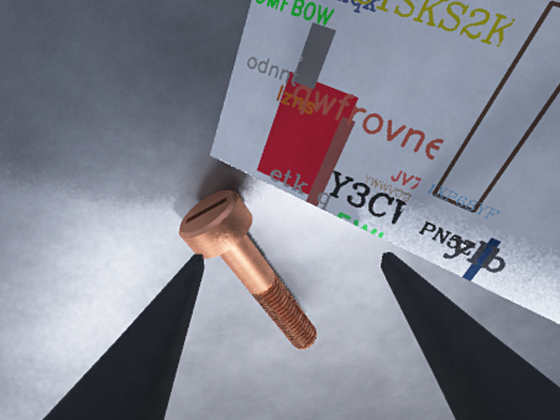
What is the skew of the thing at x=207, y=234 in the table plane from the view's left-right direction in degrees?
62°.

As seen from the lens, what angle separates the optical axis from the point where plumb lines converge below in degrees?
30°.

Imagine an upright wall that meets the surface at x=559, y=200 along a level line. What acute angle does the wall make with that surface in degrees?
62°.

